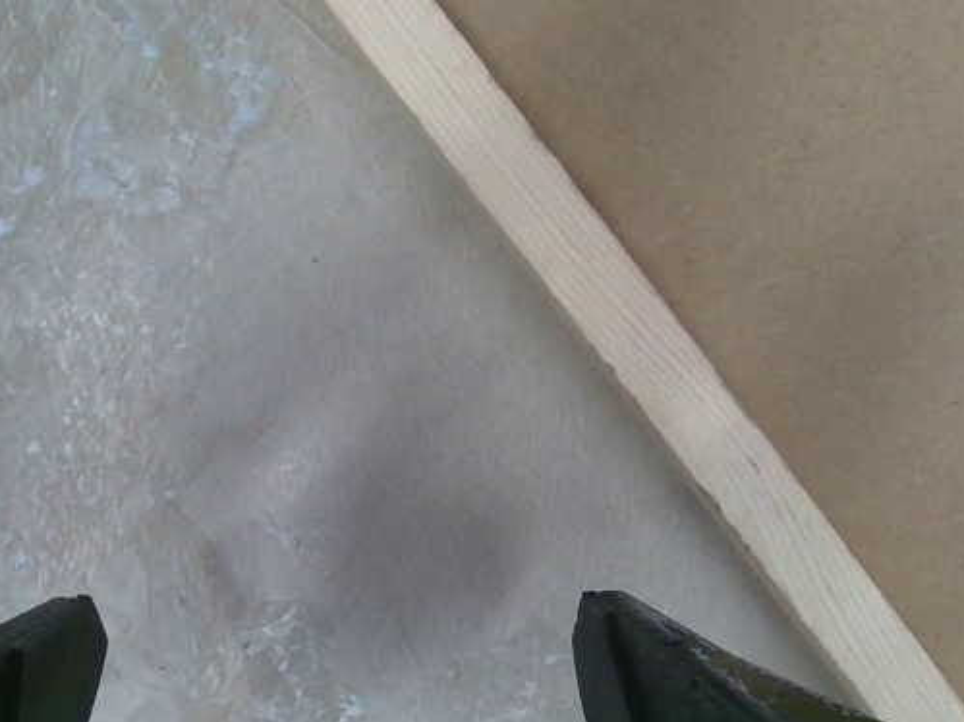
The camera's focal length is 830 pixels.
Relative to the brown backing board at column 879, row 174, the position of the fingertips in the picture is lower.
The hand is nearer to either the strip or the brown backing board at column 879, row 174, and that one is the strip.
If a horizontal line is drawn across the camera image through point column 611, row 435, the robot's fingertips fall below it.
